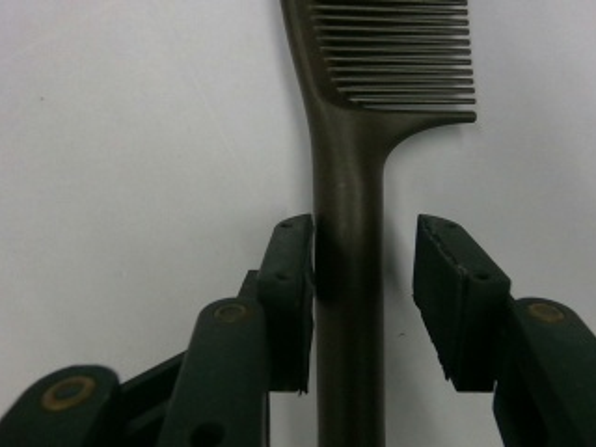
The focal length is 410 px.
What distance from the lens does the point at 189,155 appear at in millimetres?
119

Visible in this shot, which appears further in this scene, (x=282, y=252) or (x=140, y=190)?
(x=140, y=190)

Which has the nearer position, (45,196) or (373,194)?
(373,194)

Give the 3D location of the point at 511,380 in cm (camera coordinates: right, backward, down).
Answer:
(3.4, -6.2, 2.5)

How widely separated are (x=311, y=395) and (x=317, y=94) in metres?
0.087

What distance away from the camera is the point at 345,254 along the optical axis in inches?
3.60

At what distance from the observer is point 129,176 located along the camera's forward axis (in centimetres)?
12.1

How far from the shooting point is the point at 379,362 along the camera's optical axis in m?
0.093

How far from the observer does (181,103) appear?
0.118m

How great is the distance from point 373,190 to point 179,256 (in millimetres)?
63

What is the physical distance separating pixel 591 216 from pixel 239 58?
11.3cm

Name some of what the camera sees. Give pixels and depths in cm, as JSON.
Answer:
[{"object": "comb", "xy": [351, 231], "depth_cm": 9.1}]

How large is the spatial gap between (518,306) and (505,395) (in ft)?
0.048

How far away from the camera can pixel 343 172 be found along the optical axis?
0.295 ft

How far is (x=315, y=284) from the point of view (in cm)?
9.5

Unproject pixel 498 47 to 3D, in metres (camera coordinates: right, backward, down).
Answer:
(0.057, -0.110, -0.050)

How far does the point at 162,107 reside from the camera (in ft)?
0.388
